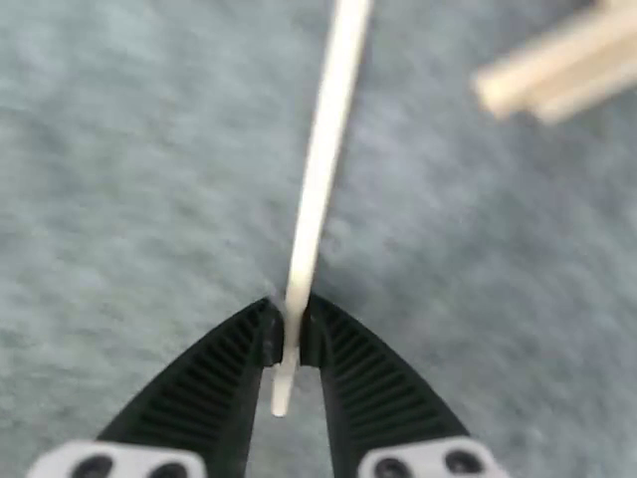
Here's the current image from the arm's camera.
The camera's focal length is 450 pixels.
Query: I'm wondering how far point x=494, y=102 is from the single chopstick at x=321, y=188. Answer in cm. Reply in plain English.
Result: I'd say 4.8 cm.
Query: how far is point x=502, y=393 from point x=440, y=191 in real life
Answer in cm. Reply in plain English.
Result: That's roughly 7.6 cm.
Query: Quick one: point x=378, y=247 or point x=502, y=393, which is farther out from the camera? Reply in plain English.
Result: My answer is point x=502, y=393.
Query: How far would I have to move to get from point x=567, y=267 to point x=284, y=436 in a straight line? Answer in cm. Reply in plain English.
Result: The distance is about 10.2 cm.
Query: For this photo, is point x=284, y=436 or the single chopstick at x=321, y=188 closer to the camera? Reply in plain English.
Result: Should be the single chopstick at x=321, y=188.
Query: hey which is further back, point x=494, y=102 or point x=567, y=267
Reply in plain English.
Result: point x=567, y=267
